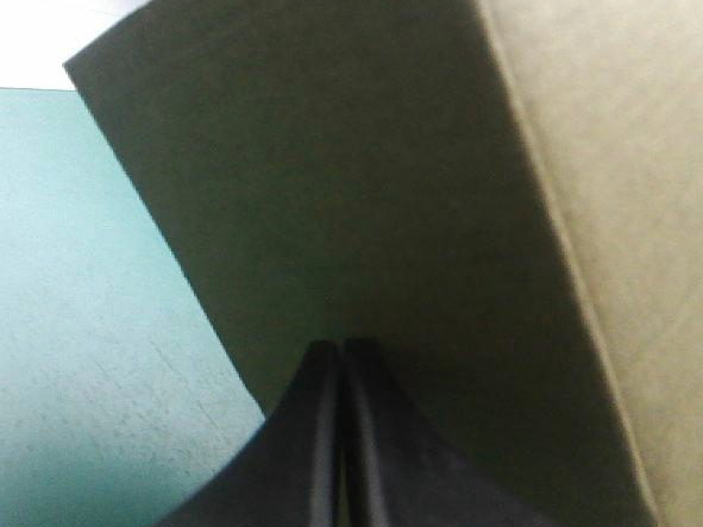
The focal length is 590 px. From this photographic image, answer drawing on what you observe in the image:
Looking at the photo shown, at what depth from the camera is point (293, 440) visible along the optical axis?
81mm

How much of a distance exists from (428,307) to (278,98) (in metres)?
0.045

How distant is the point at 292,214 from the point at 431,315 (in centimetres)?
3.2

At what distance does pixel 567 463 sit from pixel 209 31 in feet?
0.319

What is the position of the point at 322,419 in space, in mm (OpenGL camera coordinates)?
(-4, -23, -87)

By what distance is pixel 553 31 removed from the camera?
8.3 centimetres

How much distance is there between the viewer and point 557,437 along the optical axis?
104 millimetres

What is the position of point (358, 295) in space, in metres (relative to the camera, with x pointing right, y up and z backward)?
(0.001, -0.006, -0.114)

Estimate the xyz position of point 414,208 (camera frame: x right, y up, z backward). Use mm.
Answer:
(10, 9, -96)

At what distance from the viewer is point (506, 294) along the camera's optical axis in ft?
0.313

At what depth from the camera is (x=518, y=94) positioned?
8.0 cm

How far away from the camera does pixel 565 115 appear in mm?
85

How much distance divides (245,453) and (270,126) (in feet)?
0.182

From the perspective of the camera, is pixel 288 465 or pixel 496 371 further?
pixel 496 371

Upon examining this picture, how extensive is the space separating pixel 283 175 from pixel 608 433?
2.75 inches

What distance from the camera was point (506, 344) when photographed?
100 mm

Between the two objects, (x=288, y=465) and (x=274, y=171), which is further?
(x=274, y=171)

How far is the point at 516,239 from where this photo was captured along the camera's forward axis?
0.089 m

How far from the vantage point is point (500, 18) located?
0.077 m

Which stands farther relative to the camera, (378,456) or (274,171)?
(274,171)

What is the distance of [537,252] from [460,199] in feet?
0.045
